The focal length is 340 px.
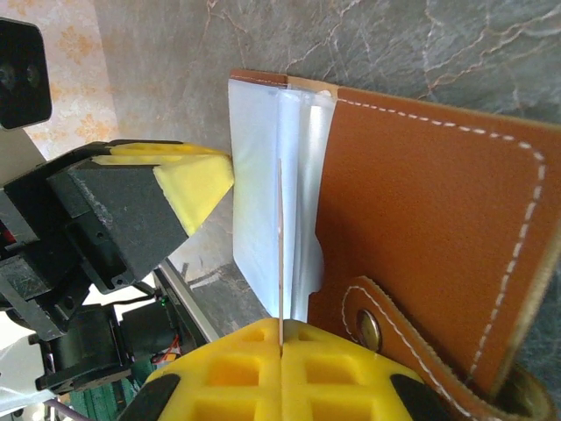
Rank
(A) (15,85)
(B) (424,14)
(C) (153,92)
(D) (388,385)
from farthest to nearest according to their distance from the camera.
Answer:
1. (C) (153,92)
2. (A) (15,85)
3. (B) (424,14)
4. (D) (388,385)

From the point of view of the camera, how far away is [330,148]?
0.101 metres

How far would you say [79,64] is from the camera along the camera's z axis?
0.583 m

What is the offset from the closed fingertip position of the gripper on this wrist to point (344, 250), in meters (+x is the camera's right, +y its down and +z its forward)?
(0.017, -0.023, 0.008)

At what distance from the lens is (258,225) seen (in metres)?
0.154

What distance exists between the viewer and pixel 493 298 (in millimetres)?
61

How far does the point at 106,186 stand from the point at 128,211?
14 mm

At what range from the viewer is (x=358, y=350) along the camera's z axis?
7.2cm

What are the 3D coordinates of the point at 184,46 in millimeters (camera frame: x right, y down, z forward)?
(-65, -105, 223)

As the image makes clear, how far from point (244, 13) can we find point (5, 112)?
0.109m

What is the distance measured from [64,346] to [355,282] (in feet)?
1.283

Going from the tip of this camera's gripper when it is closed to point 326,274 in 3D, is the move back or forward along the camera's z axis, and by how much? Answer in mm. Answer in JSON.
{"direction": "forward", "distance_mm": 17}

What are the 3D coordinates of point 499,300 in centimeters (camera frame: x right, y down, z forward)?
(3.8, 1.6, 6.0)

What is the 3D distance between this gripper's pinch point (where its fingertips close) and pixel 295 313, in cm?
3.5

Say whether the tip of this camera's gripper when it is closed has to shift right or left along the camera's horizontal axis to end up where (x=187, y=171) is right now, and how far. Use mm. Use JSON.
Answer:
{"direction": "left", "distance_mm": 44}

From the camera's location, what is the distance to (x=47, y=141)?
58.6 cm

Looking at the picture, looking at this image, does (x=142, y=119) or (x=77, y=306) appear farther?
(x=142, y=119)

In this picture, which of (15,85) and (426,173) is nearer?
(426,173)

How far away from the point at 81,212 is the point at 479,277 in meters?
0.155

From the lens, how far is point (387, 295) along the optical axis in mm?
83

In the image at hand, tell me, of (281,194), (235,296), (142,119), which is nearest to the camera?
(281,194)

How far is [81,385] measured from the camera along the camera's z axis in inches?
14.39

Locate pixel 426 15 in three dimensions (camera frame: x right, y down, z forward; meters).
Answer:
(0.034, -0.046, 0.082)

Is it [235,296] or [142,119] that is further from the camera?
[142,119]

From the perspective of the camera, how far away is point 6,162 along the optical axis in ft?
0.462

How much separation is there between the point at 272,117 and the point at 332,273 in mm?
58

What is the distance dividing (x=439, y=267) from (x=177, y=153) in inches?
5.63
